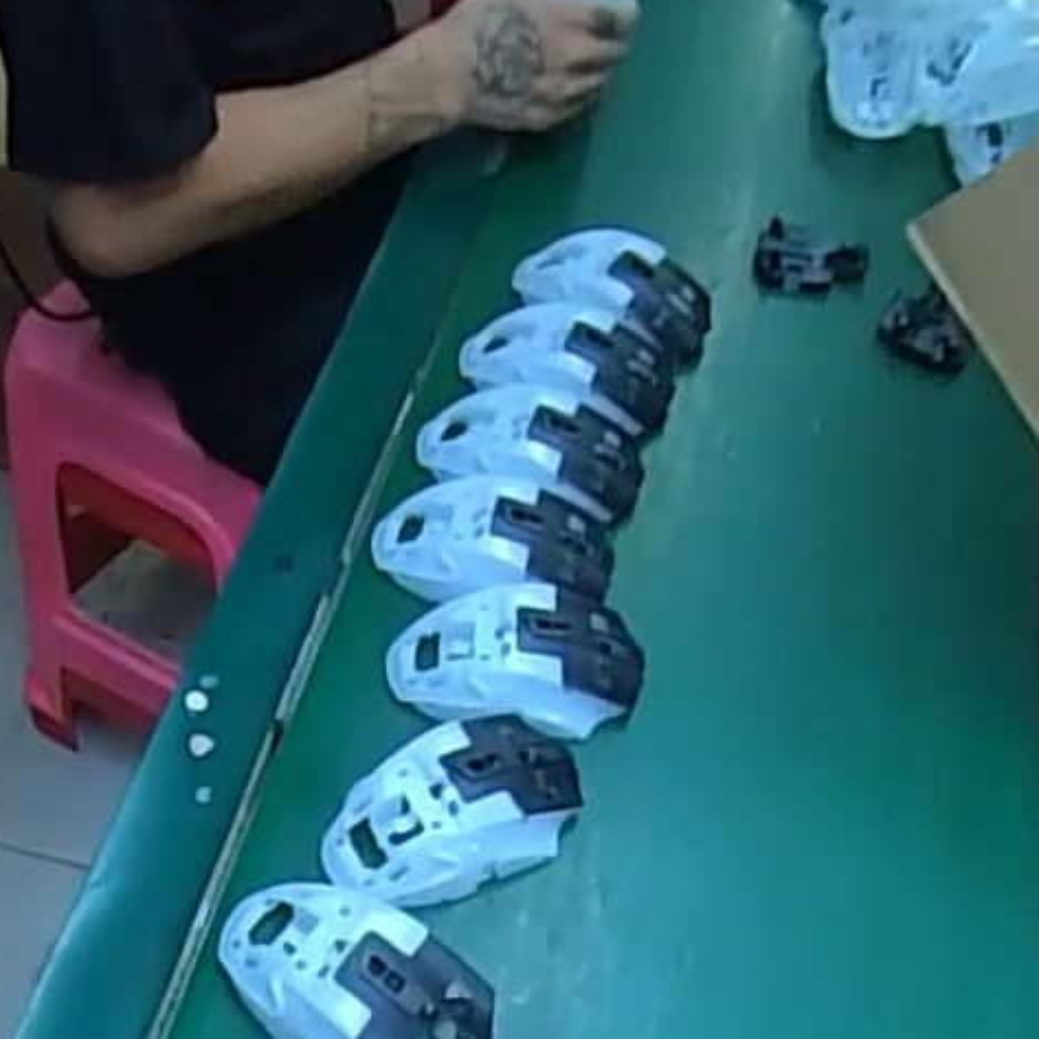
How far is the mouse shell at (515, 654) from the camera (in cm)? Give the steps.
Edge pixels: (393, 641), (644, 681)
True size ≈ 11.8 cm
Apparent size = √((644 - 393)² + (681 - 641)²) = 254 px
Focal length ≈ 1390 px
Distance = focal length × true size / apparent size = 1390 × 11.8 / 254 = 64.6 cm
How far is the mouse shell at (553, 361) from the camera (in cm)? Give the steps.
Edge pixels: (469, 338), (672, 402)
True size ≈ 11.6 cm
Apparent size = √((672 - 469)² + (402 - 338)²) = 213 px
Distance = focal length × true size / apparent size = 1390 × 11.6 / 213 = 75.7 cm
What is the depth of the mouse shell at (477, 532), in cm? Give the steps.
Edge pixels: (370, 544), (612, 541)
True size ≈ 11.8 cm
Apparent size = √((612 - 370)² + (544 - 541)²) = 242 px
Distance = focal length × true size / apparent size = 1390 × 11.8 / 242 = 67.8 cm
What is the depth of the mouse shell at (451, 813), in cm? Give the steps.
Edge pixels: (321, 865), (575, 760)
True size ≈ 11.9 cm
Apparent size = √((575 - 321)² + (865 - 760)²) = 275 px
Distance = focal length × true size / apparent size = 1390 × 11.9 / 275 = 60.1 cm
